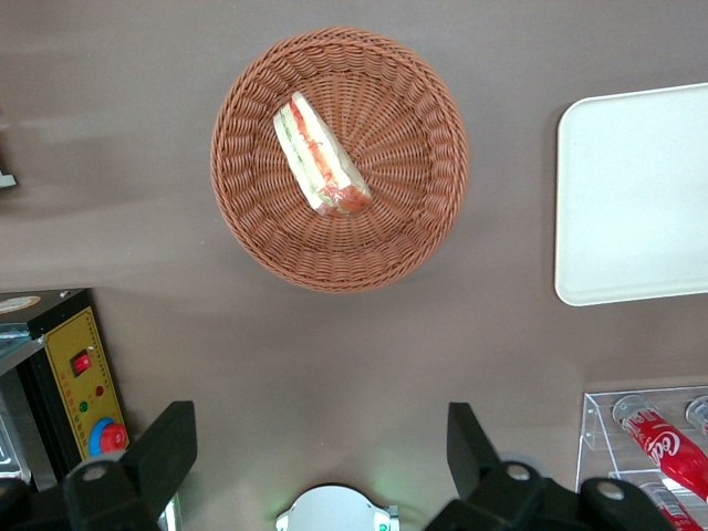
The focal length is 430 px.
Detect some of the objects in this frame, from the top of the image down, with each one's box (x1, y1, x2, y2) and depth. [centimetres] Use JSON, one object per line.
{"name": "brown wicker basket", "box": [211, 28, 468, 292], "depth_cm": 50.6}
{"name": "white tray", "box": [555, 83, 708, 305], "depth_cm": 54.6}
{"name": "wrapped sandwich", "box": [273, 92, 372, 216], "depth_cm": 42.1}
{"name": "clear plastic container", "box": [576, 386, 708, 529], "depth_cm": 66.2}
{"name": "red coca-cola bottle", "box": [612, 395, 708, 501], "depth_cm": 52.9}

